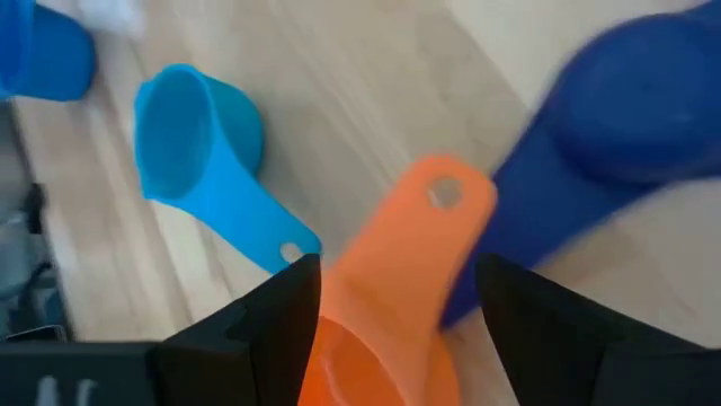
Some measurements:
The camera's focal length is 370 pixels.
Q1. Tell me how to nudge the arm so it's aiming right at the light blue cup at [198, 128]. (Unit: centimeters)
A1. left 11.0 cm, up 2.3 cm

Q2. How far is the light blue cup at [198, 128] from where the picture was taken (centimeters)?
A2. 22.0 cm

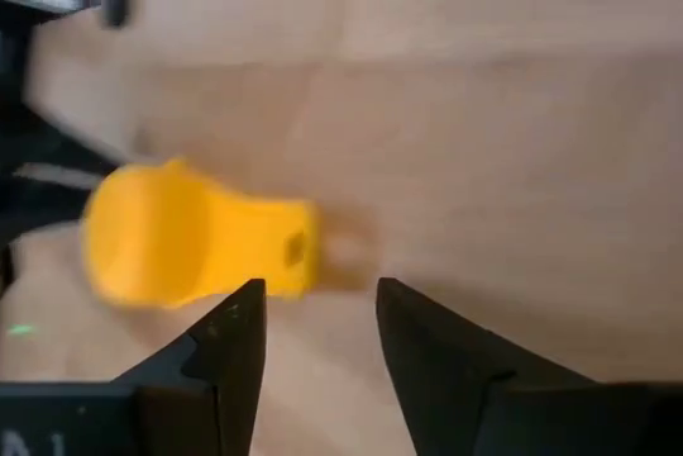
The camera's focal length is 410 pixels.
Q3. How far is the yellow measuring cup from where the picture was taken (centimeters)?
A3. 15.5 cm

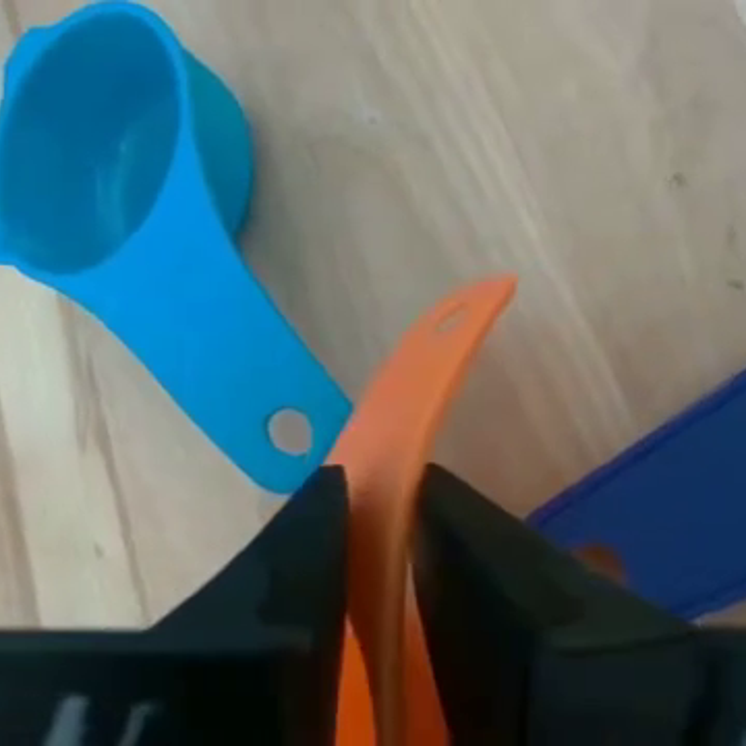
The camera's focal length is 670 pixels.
Q4. How far is the light blue cup at [121, 146] from where the picture was taken (centimeters)?
A4. 20.1 cm

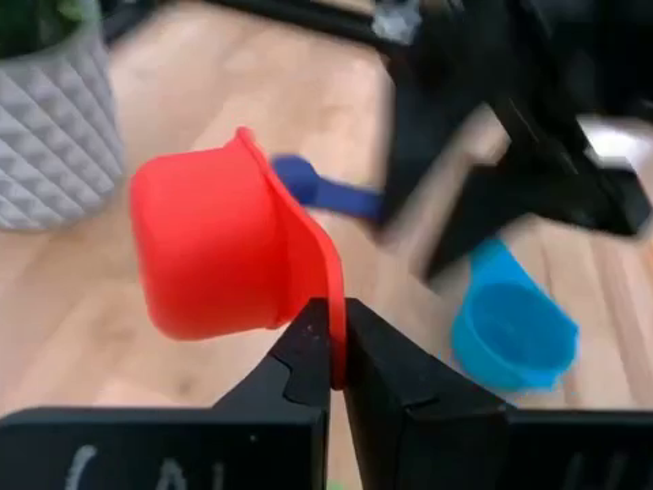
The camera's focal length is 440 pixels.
Q5. How far is the light blue cup at [513, 331] from where the picture was taken (centimeters)?
A5. 30.7 cm

